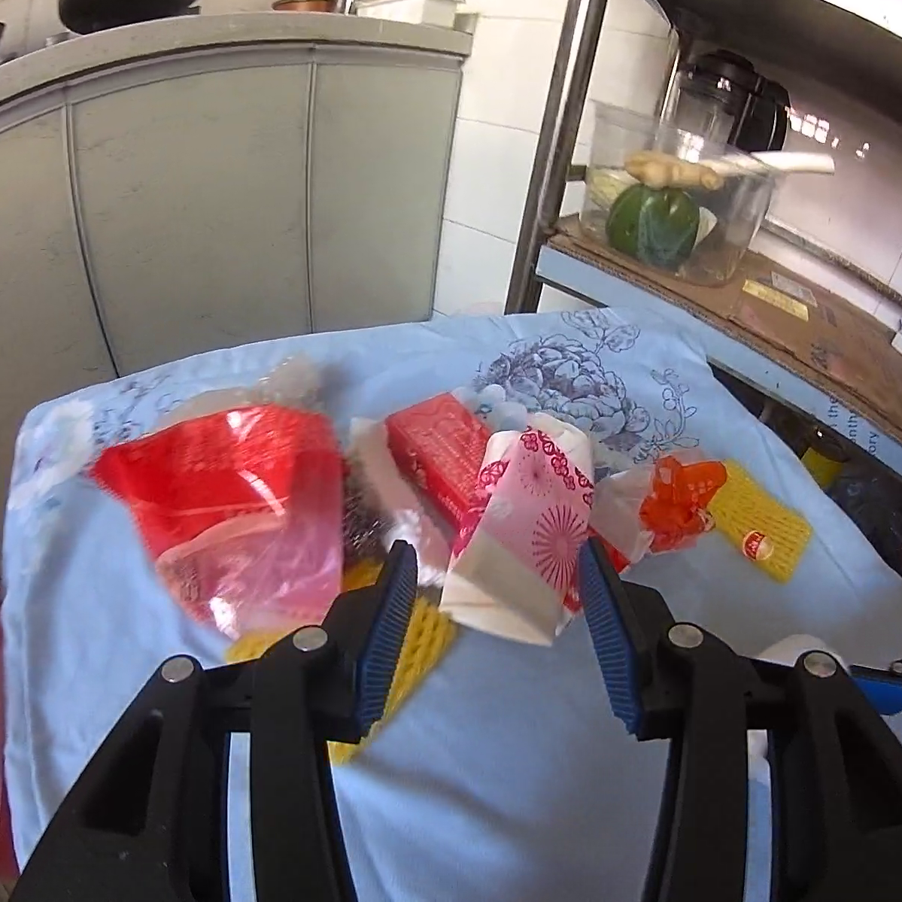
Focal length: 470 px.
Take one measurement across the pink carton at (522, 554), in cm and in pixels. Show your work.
Real size ≈ 9.2 cm
Endpoints: (497, 636), (564, 423)
Size in the image = √((564 - 497)² + (636 - 423)²) = 223 px
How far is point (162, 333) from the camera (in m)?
0.57
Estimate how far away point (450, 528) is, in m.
0.22
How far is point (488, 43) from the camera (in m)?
0.70
